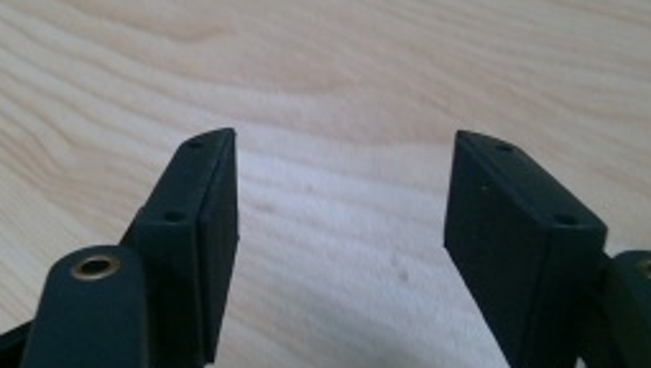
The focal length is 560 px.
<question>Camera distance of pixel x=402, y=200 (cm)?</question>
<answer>15.6 cm</answer>
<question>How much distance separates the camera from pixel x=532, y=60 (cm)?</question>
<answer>18.3 cm</answer>
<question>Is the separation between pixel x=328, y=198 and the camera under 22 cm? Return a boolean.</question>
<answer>true</answer>
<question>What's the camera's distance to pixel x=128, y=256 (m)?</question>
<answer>0.071 m</answer>
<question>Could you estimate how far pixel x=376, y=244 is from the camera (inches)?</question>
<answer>5.9 in</answer>
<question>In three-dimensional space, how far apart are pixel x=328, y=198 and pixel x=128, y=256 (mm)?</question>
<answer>91 mm</answer>
